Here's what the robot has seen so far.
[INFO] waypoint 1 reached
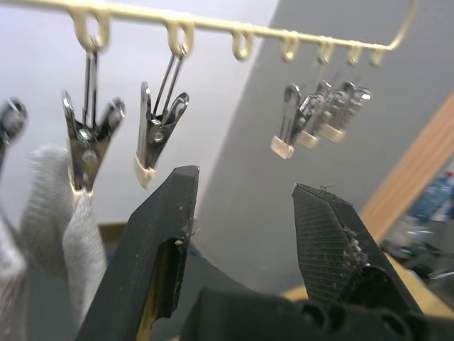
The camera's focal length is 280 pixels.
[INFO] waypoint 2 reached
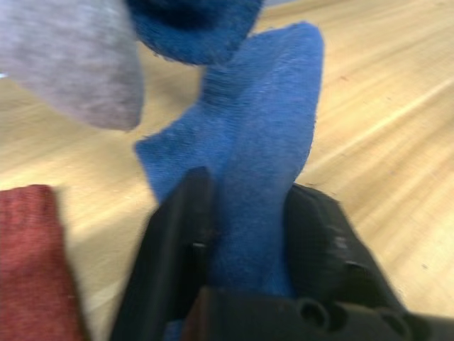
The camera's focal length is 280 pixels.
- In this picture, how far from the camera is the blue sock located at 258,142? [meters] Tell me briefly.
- 0.088 m, roughly.
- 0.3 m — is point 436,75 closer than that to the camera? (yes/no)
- Yes
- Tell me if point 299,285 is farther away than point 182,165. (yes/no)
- No
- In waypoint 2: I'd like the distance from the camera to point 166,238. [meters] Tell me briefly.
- Looks like 0.062 m.
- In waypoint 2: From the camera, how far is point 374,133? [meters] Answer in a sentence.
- Its depth is about 0.158 m.
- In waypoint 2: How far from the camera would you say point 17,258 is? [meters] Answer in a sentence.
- It's roughly 0.108 m from the lens.
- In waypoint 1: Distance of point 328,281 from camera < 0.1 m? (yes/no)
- Yes
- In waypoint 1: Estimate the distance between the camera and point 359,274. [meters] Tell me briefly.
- 0.063 m.
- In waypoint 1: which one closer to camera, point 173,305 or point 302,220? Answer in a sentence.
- Pretty sure it's point 173,305.
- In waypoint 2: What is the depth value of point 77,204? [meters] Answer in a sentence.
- It's about 0.129 m away.
